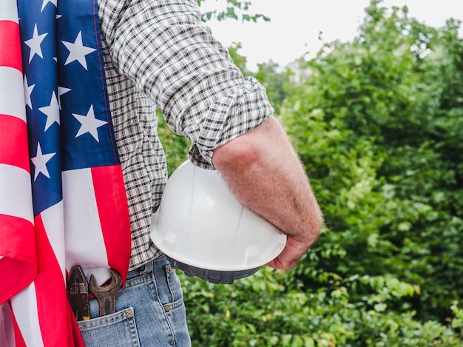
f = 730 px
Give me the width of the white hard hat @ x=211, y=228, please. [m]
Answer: roughly 0.22 m
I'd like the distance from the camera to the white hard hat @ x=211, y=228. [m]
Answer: roughly 1.30 m
